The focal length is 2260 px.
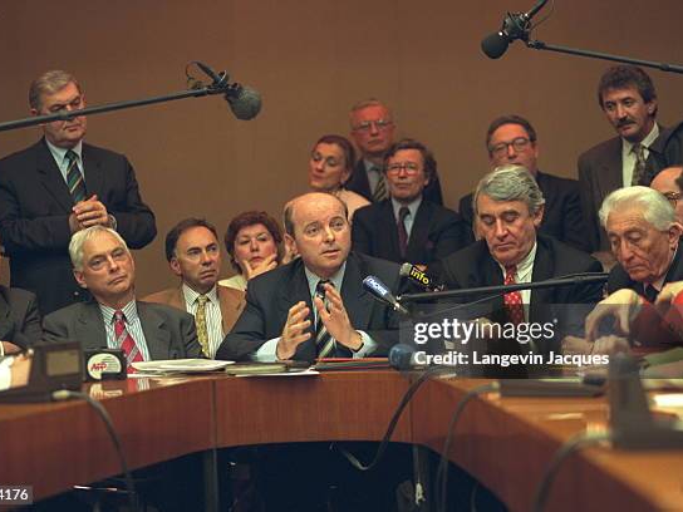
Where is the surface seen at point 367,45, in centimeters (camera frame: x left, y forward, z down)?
(-14, 1236, -115)

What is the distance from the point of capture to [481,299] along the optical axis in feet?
20.3

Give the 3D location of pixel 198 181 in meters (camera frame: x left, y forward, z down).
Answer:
(0.80, 12.63, -0.42)

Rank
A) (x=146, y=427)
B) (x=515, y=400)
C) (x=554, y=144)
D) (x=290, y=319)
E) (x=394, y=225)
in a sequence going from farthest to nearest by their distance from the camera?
(x=554, y=144) → (x=394, y=225) → (x=290, y=319) → (x=146, y=427) → (x=515, y=400)

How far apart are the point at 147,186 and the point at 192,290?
3.22 metres

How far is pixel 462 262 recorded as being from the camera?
7447mm

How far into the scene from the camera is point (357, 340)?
280 inches

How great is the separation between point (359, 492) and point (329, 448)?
0.18 meters

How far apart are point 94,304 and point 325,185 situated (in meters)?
2.75

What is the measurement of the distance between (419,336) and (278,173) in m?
6.81

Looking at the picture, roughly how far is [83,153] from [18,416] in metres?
4.59

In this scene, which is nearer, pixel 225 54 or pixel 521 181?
pixel 521 181

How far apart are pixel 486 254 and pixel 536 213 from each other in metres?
0.22

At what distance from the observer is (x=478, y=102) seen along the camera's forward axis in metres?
12.3

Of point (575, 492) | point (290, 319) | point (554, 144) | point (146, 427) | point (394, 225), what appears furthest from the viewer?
point (554, 144)

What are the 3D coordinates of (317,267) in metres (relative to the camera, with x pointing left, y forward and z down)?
(0.08, 7.66, 0.04)

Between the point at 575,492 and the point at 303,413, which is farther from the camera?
the point at 303,413

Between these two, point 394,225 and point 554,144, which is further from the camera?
point 554,144

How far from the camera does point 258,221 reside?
32.0 ft

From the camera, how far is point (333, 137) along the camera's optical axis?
10.5 meters

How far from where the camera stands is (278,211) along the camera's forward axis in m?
12.4

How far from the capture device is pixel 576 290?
707 cm

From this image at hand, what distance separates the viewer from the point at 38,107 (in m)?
8.80
